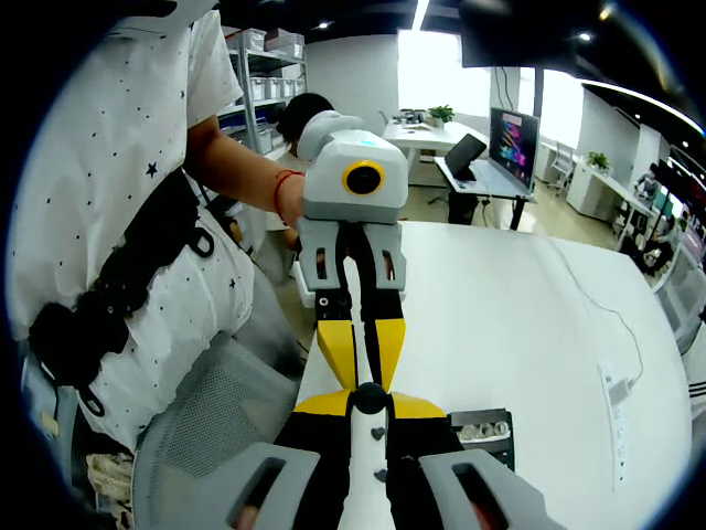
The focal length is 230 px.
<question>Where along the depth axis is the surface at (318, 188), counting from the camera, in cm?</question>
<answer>14.8cm or so.</answer>
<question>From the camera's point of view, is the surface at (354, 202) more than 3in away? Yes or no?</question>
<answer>yes</answer>
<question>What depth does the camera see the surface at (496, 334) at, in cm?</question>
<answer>Depth: 36.4cm.</answer>
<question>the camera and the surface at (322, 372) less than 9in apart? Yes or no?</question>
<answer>no</answer>
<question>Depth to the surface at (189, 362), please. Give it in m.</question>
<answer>About 0.177m.</answer>
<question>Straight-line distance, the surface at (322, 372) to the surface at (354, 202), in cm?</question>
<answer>Just about 27.2cm.</answer>
